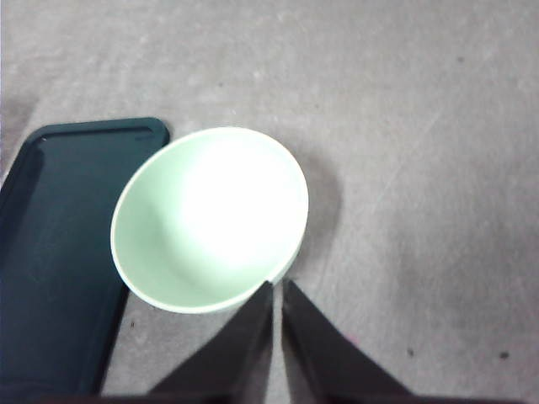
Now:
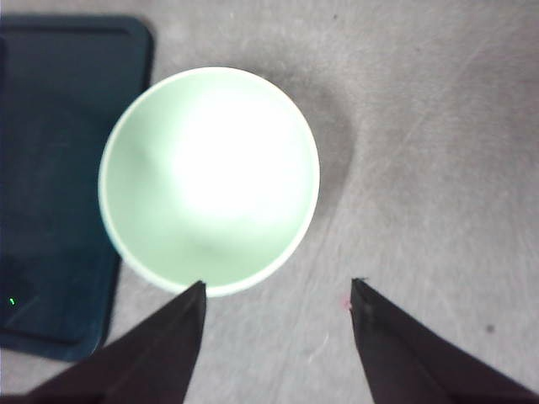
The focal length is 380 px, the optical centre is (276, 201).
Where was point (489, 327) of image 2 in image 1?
[503, 355]
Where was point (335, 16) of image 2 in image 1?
[316, 106]
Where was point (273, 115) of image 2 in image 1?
[267, 167]
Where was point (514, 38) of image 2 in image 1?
[463, 106]
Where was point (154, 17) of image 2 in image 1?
[171, 118]
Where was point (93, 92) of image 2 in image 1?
[116, 173]
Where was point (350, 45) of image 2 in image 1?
[331, 123]
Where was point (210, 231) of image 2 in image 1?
[210, 282]
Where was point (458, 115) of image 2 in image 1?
[429, 164]
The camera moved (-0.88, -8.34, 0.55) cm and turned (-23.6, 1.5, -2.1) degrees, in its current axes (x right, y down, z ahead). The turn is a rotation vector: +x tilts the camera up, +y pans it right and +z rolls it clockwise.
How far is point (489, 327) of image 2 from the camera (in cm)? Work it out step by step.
Match in image 1: (503, 355)
Lens distortion: small
With the camera's turn undone = (503, 355) rotated by (23.6, -1.5, 2.1) degrees = (471, 197)
Disparity in y = 197 - 327 = -130 px
Pixels from centre = 197 - 201 = -4 px
Depth = (focal length * move down - pixels from centre * move ahead) / disparity = (380 * (-8.34) - (-4) * 0.55) / (-130) = (-3169.2 - (-2.2)) / (-130) = -3167 / (-130) = 24.4 cm
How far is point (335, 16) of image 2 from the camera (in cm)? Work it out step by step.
Match in image 1: (316, 106)
Lens distortion: small
With the camera's turn undone = (316, 106) rotated by (23.6, -1.5, 2.1) degrees = (321, -89)
Disparity in y = -89 - 16 = -105 px
Pixels from centre = -89 - 201 = -290 px
Depth = (focal length * move down - pixels from centre * move ahead) / disparity = (380 * (-8.34) - (-290) * 0.55) / (-105) = (-3169.2 - (-159.5)) / (-105) = -3009.7 / (-105) = 28.7 cm
